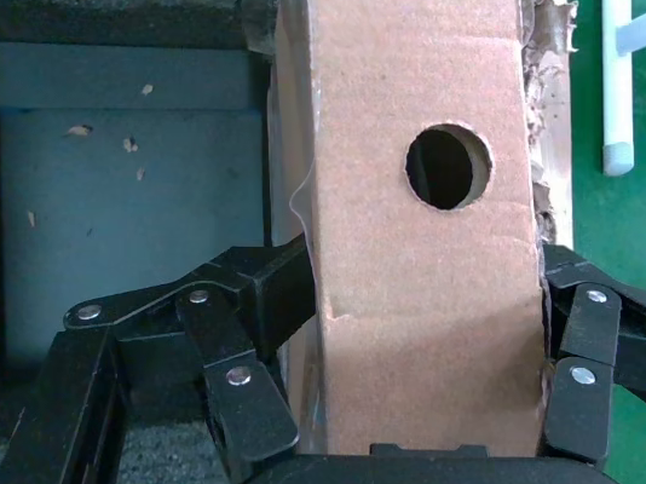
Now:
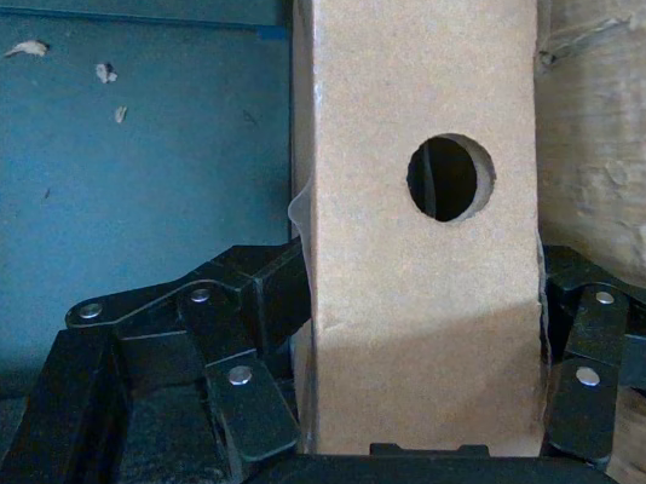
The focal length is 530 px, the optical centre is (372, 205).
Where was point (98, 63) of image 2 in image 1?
[125, 138]
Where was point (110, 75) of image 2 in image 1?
[133, 147]
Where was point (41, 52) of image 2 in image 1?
[85, 133]
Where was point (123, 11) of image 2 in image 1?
[142, 105]
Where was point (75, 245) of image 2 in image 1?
[108, 268]
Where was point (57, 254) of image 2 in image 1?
[95, 275]
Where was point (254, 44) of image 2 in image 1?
[234, 121]
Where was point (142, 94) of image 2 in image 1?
[155, 160]
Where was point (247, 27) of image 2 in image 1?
[228, 110]
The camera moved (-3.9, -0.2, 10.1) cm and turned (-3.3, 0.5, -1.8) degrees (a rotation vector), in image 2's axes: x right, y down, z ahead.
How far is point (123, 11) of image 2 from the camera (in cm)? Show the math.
Same point in image 1: (142, 105)
Lens distortion: small
Without the rotation = (142, 105) rotated by (3.3, -0.5, 1.8) degrees = (137, 65)
Disparity in y = 65 - 11 = 54 px
Pixels from centre = 65 - 205 = -140 px
Depth = (focal length × move down - pixels from centre × move ahead) / disparity = (530 × (-0.2) - (-140) × 10.1) / 54 = (-106 - (-1414)) / 54 = 1308 / 54 = 24.2 cm
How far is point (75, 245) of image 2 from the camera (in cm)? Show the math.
Same point in image 1: (108, 268)
Lens distortion: small
Without the rotation = (108, 268) rotated by (3.3, -0.5, 1.8) degrees = (102, 229)
Disparity in x = 102 - 75 = 27 px
Pixels from centre = 102 - 372 = -270 px
Depth = (focal length × move right - pixels from centre × move ahead) / disparity = (530 × (-3.9) - (-270) × 10.1) / 27 = (-2067 - (-2727)) / 27 = 660 / 27 = 24.4 cm
